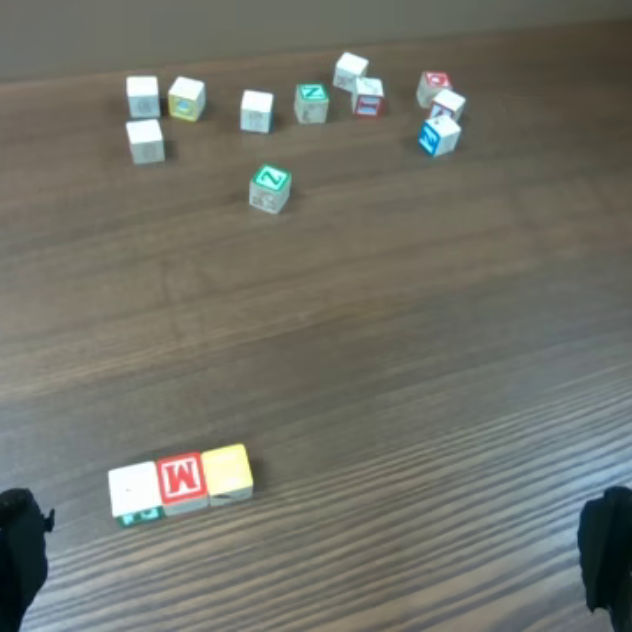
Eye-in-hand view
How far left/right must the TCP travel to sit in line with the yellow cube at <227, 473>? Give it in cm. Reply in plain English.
To be in line with the yellow cube at <227, 473>, the fingertips should slide 6.2 cm to the left.
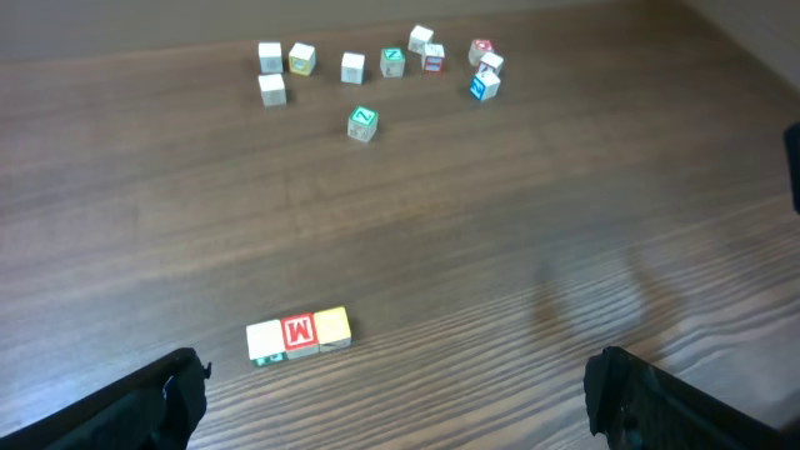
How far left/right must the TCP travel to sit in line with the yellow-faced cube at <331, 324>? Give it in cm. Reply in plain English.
To be in line with the yellow-faced cube at <331, 324>, the fingertips should slide 6.4 cm to the left.
